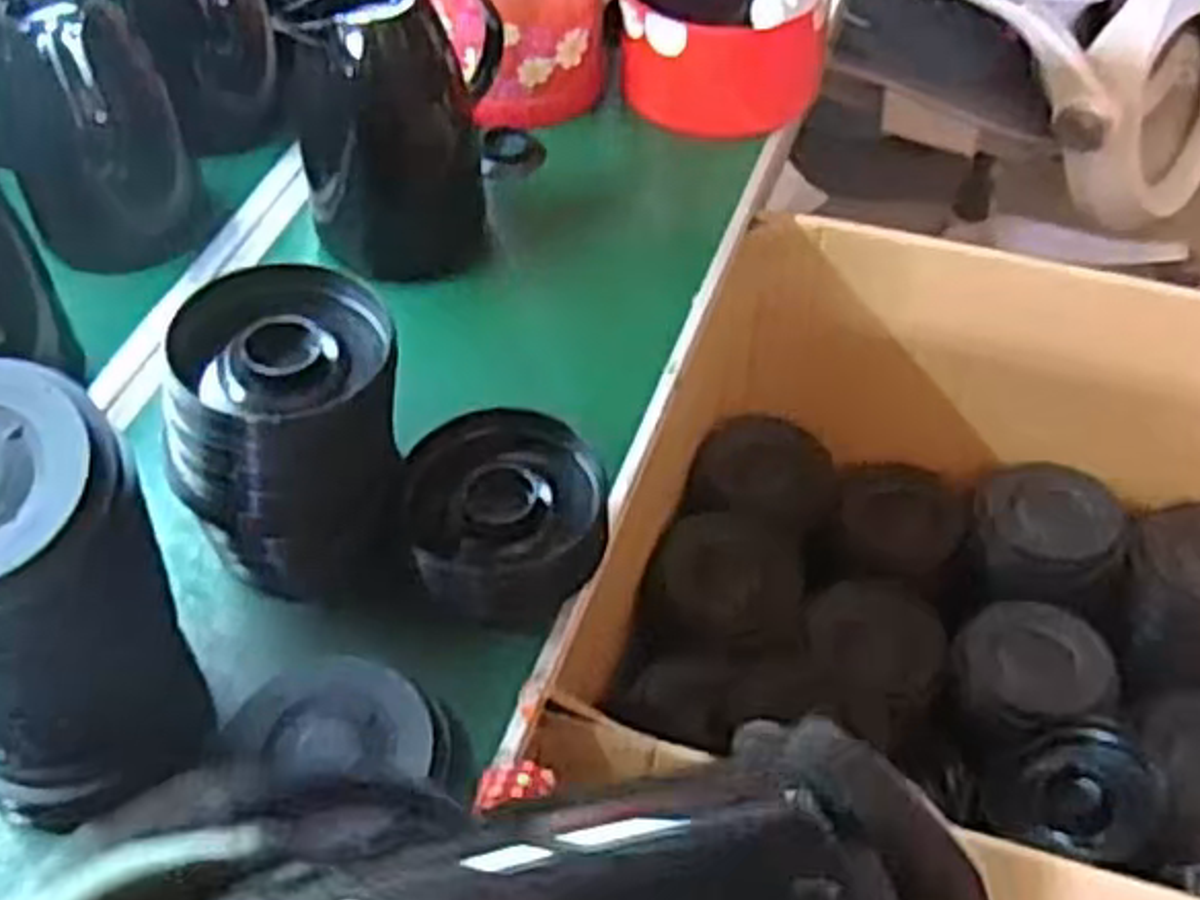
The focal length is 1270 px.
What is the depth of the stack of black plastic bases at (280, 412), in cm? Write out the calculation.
Edge pixels: (284, 263), (286, 601)
Physical size ~ 19.6 cm
Size in the image = sqrt((286 - 284)**2 + (601 - 263)**2) = 338 px
Depth = focal length * physical size / size in the image = 1270 * 19.6 / 338 = 73.6 cm
